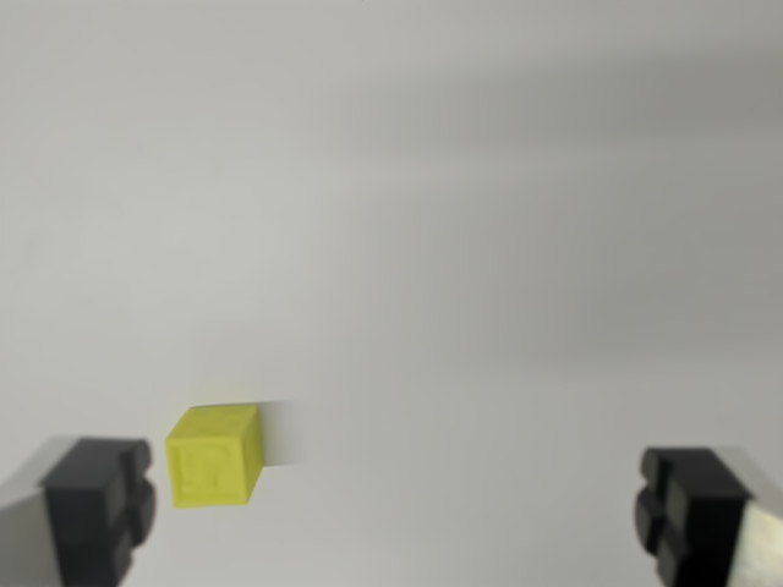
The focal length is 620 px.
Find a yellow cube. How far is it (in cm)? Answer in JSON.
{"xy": [213, 445], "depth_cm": 44.4}
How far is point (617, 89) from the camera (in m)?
0.44
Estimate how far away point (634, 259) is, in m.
0.46
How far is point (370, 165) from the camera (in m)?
0.45
